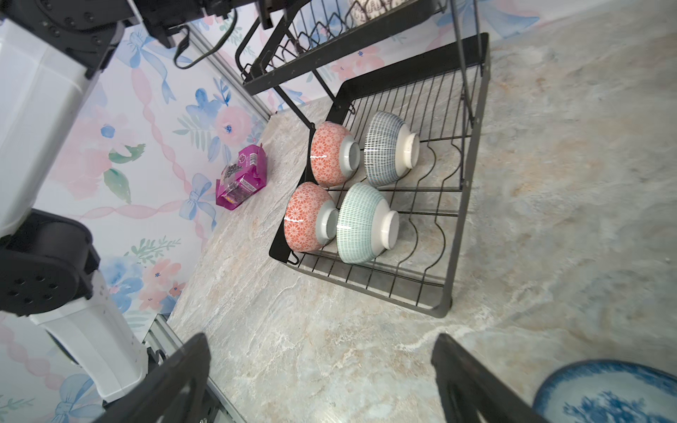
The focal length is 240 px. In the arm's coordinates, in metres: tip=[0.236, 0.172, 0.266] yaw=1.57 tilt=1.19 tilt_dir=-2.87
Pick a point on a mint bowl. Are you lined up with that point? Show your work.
Mint bowl: at (362, 224)
Going straight down, the gripper lands at: (451, 383)
Offset right in the image ≈ -0.041 m
Offset up in the image ≈ 0.155 m
Image right, in the arm's axes = (cos(yaw), sin(yaw)) = (cos(1.57), sin(1.57)) = (0.001, 1.000)
Image up, in the arm's axes = (-sin(yaw), cos(yaw)) = (-1.000, 0.001)
Move = offset right × image right + offset up × image up = -0.041 × (0.001, 1.000) + 0.155 × (-1.000, 0.001) = (-0.155, -0.041) m
New position = tip + move = (0.236, 0.172) + (-0.155, -0.041) = (0.081, 0.131) m
Distance to move = √((-0.155)² + (-0.041)²) = 0.160 m
Lined up (within 0.02 m)? 0.160 ≥ 0.02, so no
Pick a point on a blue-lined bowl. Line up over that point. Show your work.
Blue-lined bowl: at (388, 146)
Going straight down, the gripper lands at: (451, 383)
Offset right in the image ≈ 0.011 m (as if seen from straight overhead; perspective puts the point's pixel left of the landing spot)
Offset up in the image ≈ 0.263 m
Image right, in the arm's axes = (cos(yaw), sin(yaw)) = (cos(1.57), sin(1.57)) = (0.001, 1.000)
Image up, in the arm's axes = (-sin(yaw), cos(yaw)) = (-1.000, 0.001)
Move = offset right × image right + offset up × image up = 0.011 × (0.001, 1.000) + 0.263 × (-1.000, 0.001) = (-0.263, 0.011) m
New position = tip + move = (0.236, 0.172) + (-0.263, 0.011) = (-0.027, 0.183) m
Distance to move = √((-0.263)² + 0.011²) = 0.263 m
Lined up before moving (within 0.02 m)? 0.263 ≥ 0.02, so no
